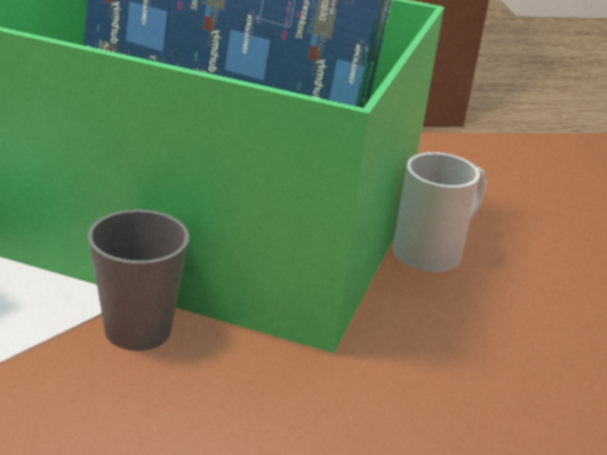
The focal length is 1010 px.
Operator: Work out whether the cup at column 138, row 285 or the mug at column 436, row 210 is the more distant one. Answer in a sentence.
Robot: The farther one is the mug.
Operator: How much larger is the depth of point column 109, row 38 than that of point column 320, row 191, in centimeters? Tell me briefly.
Robot: Roughly 17.7 cm farther from the camera.
Operator: point column 67, row 272 vs point column 78, row 33, which is further away
Answer in a sentence.
Robot: Point column 78, row 33 is more distant.
Operator: Please determine whether point column 94, row 44 is closer to the camera than point column 171, row 232. (Y/N)
Robot: N
Operator: What depth does the camera see point column 315, row 70 at, in centimeters? Answer in a sentence.
Robot: It's about 89.0 cm away.
